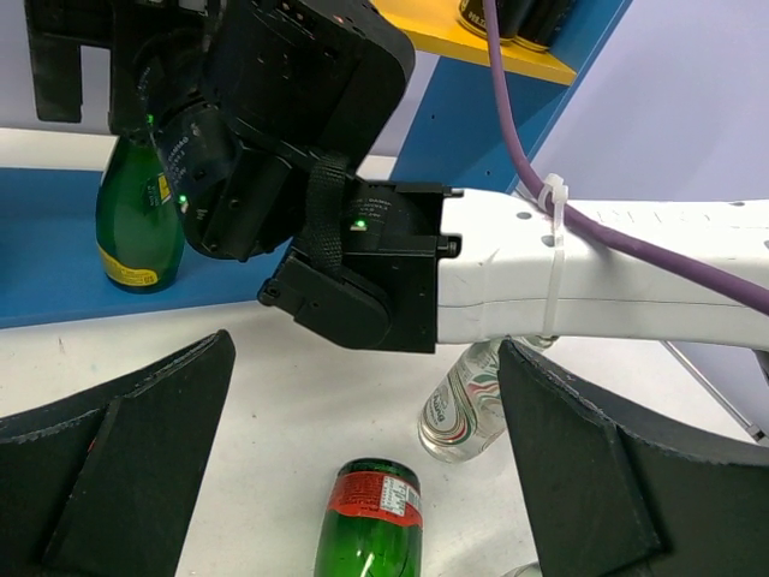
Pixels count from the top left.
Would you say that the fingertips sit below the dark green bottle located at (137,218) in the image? Yes
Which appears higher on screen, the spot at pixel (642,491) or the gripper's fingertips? The gripper's fingertips
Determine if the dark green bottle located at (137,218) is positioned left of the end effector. Yes
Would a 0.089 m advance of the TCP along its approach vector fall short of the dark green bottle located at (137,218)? Yes
